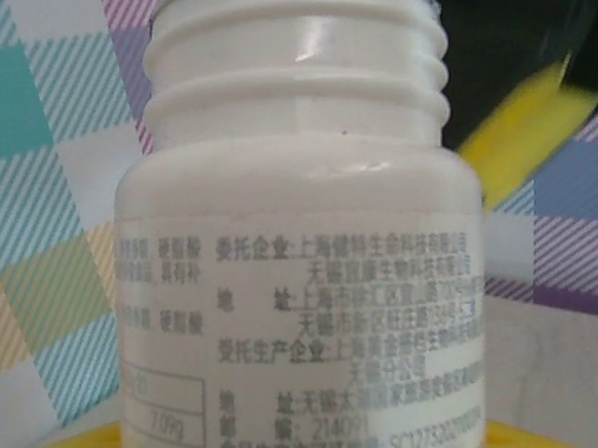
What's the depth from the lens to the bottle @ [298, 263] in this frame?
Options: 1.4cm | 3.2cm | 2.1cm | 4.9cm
4.9cm
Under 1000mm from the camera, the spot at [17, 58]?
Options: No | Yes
Yes
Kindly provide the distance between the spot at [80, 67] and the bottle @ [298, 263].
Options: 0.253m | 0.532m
0.532m
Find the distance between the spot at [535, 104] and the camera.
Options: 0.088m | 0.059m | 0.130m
0.130m
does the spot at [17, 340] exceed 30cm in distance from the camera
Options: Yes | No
Yes
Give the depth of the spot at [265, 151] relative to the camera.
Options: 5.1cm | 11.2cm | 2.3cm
5.1cm
